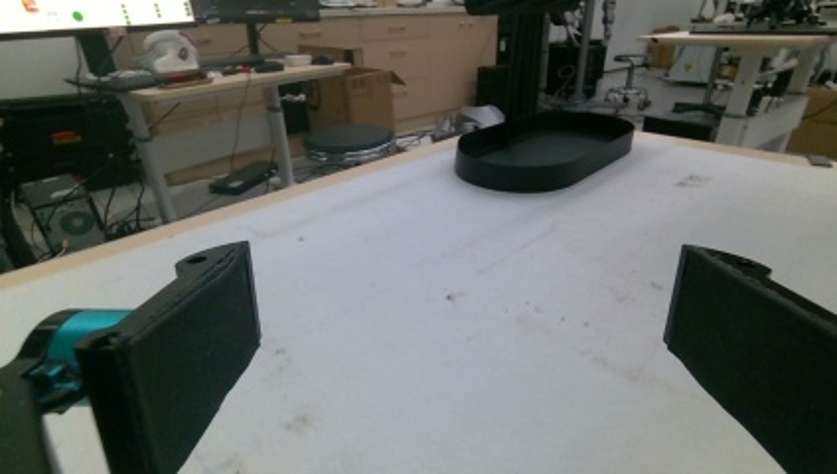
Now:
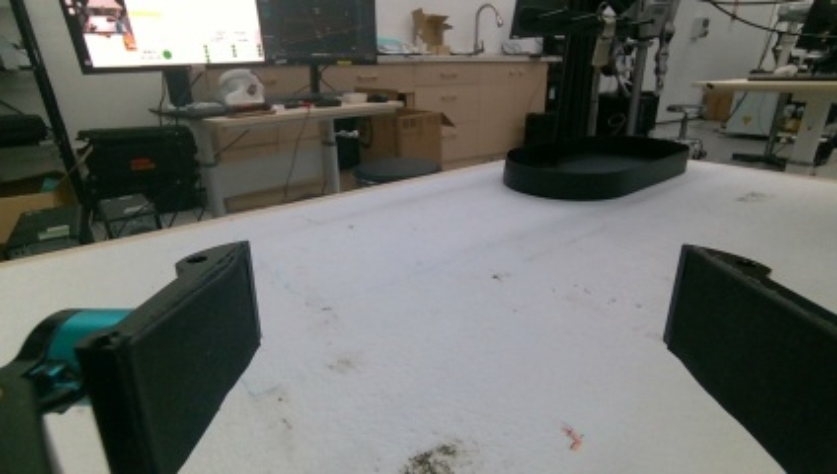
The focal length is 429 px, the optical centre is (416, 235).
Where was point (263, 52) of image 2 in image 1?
[191, 11]
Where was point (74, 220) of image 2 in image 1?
out of view
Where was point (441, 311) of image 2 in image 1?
[396, 345]
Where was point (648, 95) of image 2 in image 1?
[596, 45]
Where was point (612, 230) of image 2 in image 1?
[562, 229]
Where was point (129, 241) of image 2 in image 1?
[56, 274]
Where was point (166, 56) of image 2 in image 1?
[77, 18]
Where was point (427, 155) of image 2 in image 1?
[378, 119]
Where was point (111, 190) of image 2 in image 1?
[33, 168]
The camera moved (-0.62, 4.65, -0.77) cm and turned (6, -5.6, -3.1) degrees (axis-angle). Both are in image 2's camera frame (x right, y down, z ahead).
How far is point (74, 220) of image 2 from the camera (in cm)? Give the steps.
Same point in image 1: out of view, so can't triangulate
Depth ≈ 132.2 cm
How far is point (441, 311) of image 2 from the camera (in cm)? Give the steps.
Same point in image 1: (396, 345)
Lens distortion: small
Corrected for the turn = (396, 345) rotated by (-6, 5.6, 3.1) degrees = (431, 394)
Shift in y = 394 − 311 = 83 px
Pixels from centre = 394 − 235 = 159 px
Depth = (focal length × move down − pixels from centre × move ahead) ÷ shift = (429 × 4.65 − 159 × (-0.77)) ÷ 83 = (1994.85 − (-122.43)) ÷ 83 = 2117.28 ÷ 83 = 25.5 cm
